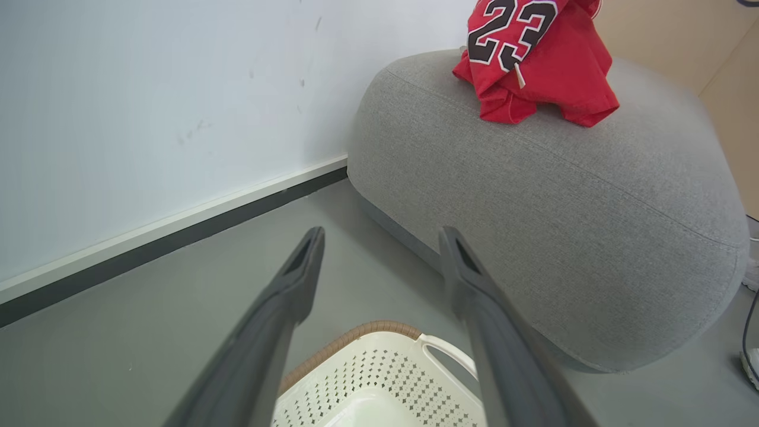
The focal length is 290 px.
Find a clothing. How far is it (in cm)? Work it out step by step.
Position in the image: (533, 70)
Edge pixels: (457, 63), (611, 63)
Size in the image = 611 - 457 = 154 px
Actual size ≈ 17.5 cm
Depth = focal length * actual size / size in the image = 290 * 17.5 / 154 = 33.0 cm
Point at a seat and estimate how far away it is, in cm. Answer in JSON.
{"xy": [564, 238], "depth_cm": 32.9}
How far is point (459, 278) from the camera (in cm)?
9.9
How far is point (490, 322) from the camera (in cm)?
8.4
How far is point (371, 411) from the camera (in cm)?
37.8
